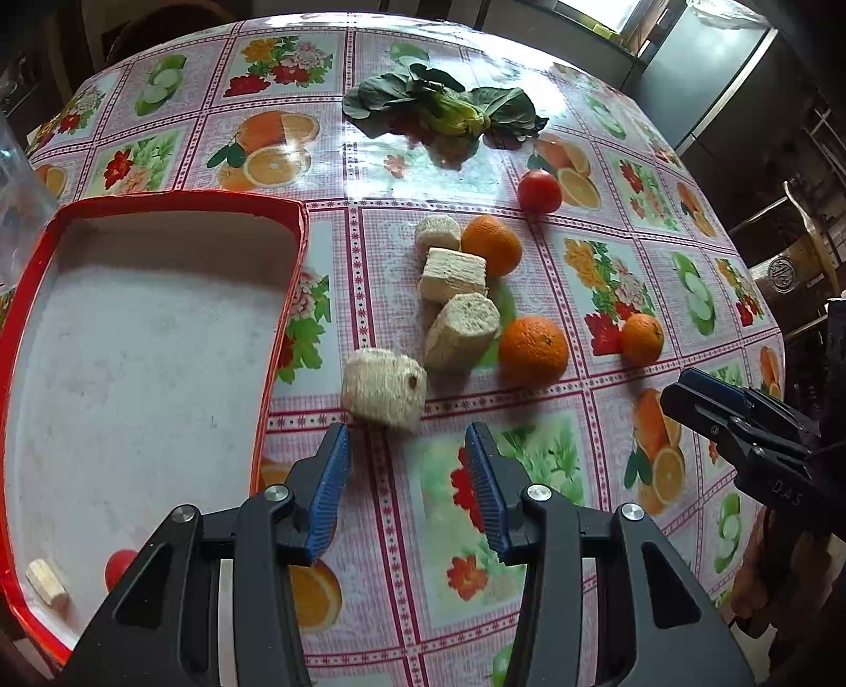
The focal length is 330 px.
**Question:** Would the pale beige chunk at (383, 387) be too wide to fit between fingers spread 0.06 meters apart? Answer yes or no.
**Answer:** no

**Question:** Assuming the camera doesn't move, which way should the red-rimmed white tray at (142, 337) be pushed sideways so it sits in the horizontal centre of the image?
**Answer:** right

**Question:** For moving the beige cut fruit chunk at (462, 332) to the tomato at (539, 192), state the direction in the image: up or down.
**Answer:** up

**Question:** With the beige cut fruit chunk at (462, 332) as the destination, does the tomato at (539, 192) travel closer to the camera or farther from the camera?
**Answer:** closer

